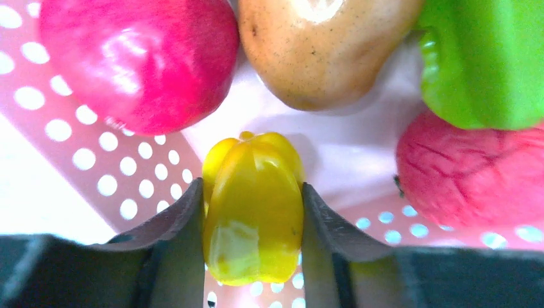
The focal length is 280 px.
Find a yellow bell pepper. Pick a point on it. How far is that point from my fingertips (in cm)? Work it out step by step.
Where the fingertips would meet: at (259, 188), depth ≈ 14.9 cm
Yellow bell pepper: at (253, 222), depth ≈ 12.3 cm
Forward = object depth - fingertip depth = 12.3 - 14.9 = -2.6 cm
Right of the fingertips ≈ -0.2 cm
Down from the fingertips ≈ 1.2 cm
Distance = sqrt(forward^2 + right^2 + down^2) = sqrt((-2.6)^2 + (-0.2)^2 + 1.2^2) = 2.9 cm
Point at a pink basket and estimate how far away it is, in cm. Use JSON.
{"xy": [83, 154], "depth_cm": 11.9}
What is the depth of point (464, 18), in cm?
8.8
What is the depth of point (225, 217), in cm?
12.1
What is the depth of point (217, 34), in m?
0.106
